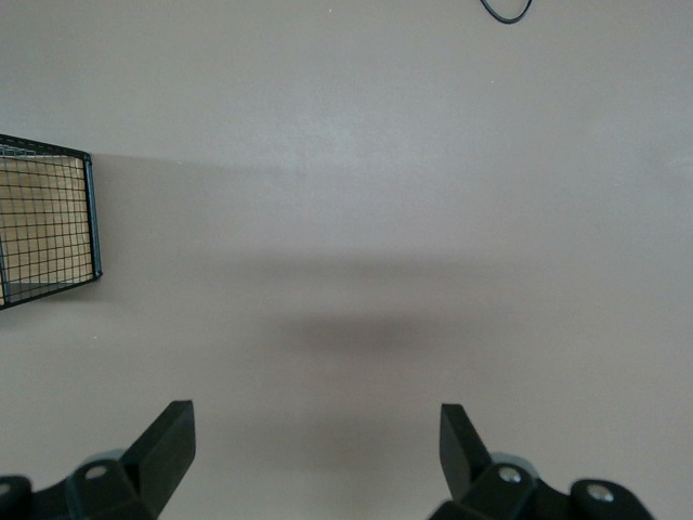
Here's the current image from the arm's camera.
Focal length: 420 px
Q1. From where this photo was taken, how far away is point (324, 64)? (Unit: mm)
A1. 495

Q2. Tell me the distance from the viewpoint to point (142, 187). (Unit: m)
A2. 0.515

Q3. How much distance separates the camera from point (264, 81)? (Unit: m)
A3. 0.497

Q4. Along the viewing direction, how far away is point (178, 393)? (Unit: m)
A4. 0.557

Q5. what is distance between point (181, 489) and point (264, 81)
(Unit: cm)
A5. 55.3

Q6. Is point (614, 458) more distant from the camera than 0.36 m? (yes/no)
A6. yes

